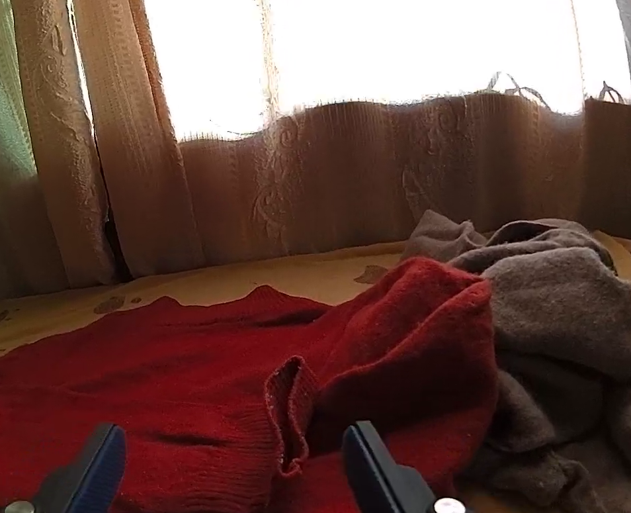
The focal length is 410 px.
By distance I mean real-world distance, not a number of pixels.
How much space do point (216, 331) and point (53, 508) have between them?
0.884 ft

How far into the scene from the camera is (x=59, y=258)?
1.551 ft

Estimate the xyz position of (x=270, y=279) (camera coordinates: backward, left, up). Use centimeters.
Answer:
(-42.0, 4.7, -2.3)

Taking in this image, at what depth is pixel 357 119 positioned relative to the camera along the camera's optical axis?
40.3 cm

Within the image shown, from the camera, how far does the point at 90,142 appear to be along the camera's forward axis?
0.382m

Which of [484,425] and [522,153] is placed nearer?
[484,425]

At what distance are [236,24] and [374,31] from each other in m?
0.134

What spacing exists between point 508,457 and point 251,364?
184 mm

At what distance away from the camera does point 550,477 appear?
0.485 ft

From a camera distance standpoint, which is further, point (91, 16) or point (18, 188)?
point (18, 188)

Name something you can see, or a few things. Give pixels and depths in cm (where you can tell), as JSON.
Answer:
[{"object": "crumpled brown-grey garment", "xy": [585, 361]}, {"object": "ribbed cuff", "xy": [291, 414], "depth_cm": 16.8}, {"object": "sweater", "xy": [176, 389], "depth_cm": 26.2}]

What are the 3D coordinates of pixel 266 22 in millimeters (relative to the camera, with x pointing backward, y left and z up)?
(-357, 35, 235)

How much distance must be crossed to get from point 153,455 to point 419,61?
410 millimetres

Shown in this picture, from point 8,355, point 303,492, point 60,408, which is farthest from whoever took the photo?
point 8,355

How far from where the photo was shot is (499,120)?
0.391 metres

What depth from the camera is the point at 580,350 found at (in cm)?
17.6

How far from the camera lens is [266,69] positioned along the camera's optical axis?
1.243 feet

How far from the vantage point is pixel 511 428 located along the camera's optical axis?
0.169 meters
